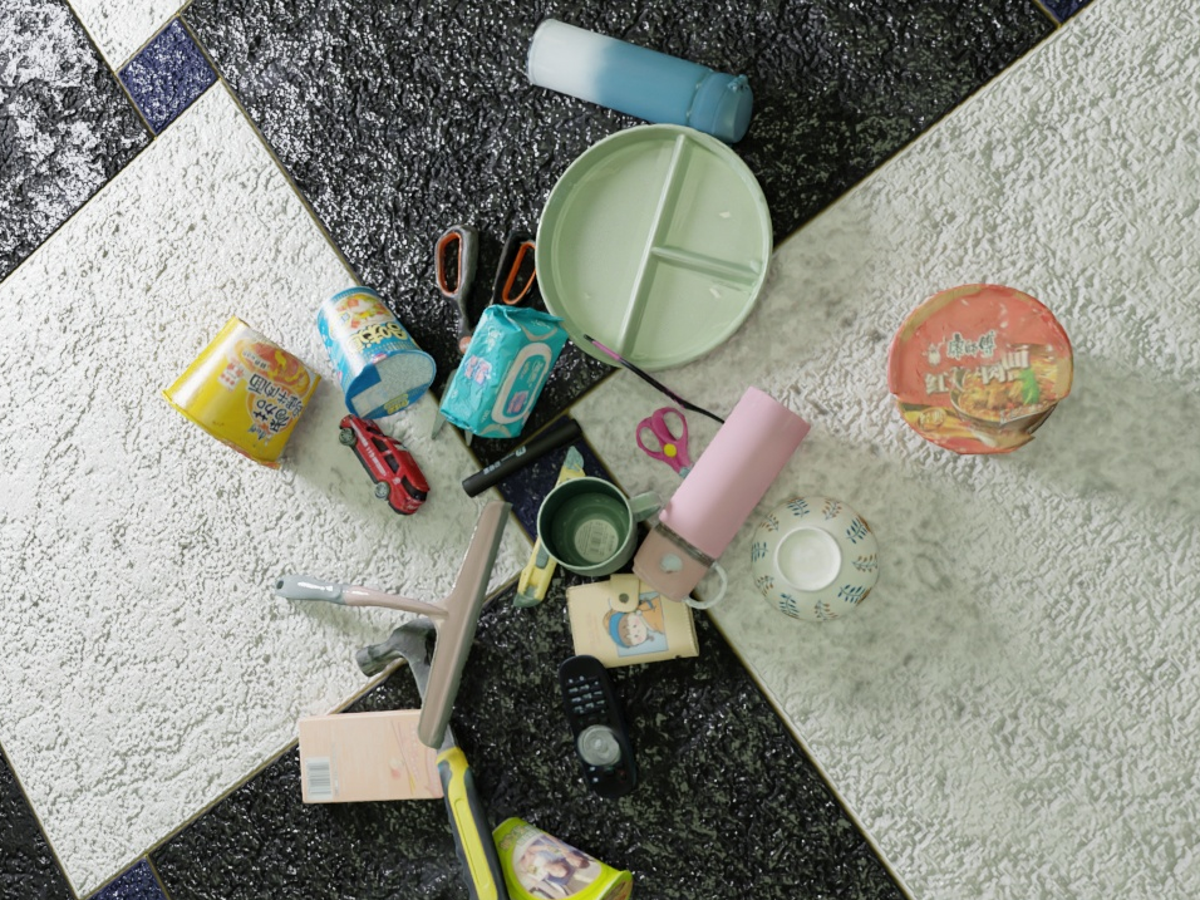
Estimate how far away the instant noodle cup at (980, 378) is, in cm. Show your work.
Opposite edges: (887, 368), (1074, 368)
Actual span across the line of sight ≈ 15.6 cm
Apparent span = 1074 - 887 = 187 px
Focal length ≈ 1150 px
Depth = focal length * actual span / apparent span = 1150 * 15.6 / 187 = 95.9 cm
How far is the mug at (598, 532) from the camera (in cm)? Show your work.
Opposite edges: (538, 510), (659, 510)
Actual span across the line of sight ≈ 11.1 cm
Apparent span = 659 - 538 = 121 px
Depth = focal length * actual span / apparent span = 1150 * 11.1 / 121 = 105.5 cm
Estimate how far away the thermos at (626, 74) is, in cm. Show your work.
Opposite edges: (528, 49), (751, 116)
Actual span across the line of sight ≈ 22.2 cm
Apparent span = sqrt((751 - 528)^2 + (116 - 49)^2) = 233 px
Depth = focal length * actual span / apparent span = 1150 * 22.2 / 233 = 109.6 cm
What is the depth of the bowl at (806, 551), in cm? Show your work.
Opposite edges: (750, 558), (878, 558)
Actual span across the line of sight ≈ 11.2 cm
Apparent span = 878 - 750 = 128 px
Depth = focal length * actual span / apparent span = 1150 * 11.2 / 128 = 100.6 cm
